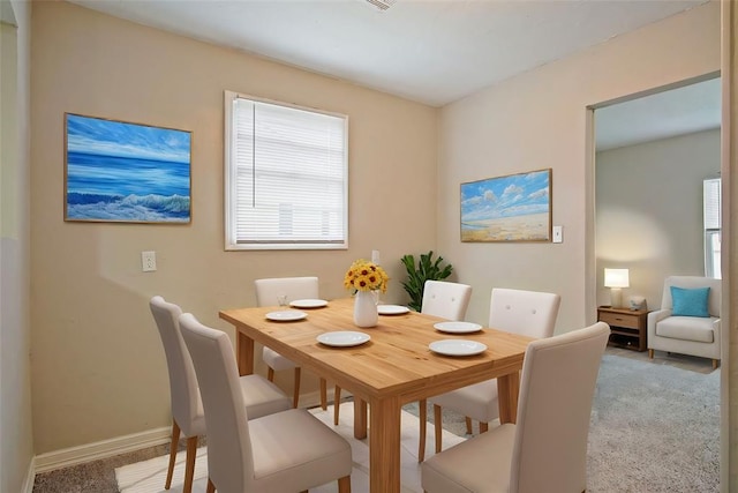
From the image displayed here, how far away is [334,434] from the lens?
4.72 ft

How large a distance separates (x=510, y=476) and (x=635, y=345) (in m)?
4.75

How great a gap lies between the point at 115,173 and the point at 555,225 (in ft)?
9.88

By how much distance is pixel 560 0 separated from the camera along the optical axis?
2.20m

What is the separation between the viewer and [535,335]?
2.03m

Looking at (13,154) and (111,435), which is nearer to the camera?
(13,154)

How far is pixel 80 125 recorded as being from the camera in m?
2.27

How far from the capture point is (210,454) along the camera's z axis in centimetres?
138

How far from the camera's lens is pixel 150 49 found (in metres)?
2.49

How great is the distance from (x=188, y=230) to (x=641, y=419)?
11.1 feet

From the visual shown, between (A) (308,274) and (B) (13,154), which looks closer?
(B) (13,154)

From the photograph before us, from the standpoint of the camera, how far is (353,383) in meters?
1.22

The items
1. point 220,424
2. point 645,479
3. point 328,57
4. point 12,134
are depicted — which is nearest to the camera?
point 220,424

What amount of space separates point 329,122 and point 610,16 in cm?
203

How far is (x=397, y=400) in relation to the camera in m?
1.17

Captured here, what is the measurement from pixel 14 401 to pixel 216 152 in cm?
175

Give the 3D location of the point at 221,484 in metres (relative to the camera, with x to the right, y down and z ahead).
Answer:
(-0.49, 0.79, 1.29)

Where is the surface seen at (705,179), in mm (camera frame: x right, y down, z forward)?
(4093, -814, 4762)

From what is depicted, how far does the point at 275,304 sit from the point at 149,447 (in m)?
1.14

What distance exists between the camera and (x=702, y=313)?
429cm

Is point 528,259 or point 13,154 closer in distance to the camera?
point 13,154

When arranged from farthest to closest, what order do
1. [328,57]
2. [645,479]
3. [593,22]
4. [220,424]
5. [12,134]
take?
[328,57] → [593,22] → [645,479] → [12,134] → [220,424]

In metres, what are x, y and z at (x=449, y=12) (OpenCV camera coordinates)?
(0.47, -1.38, 2.31)
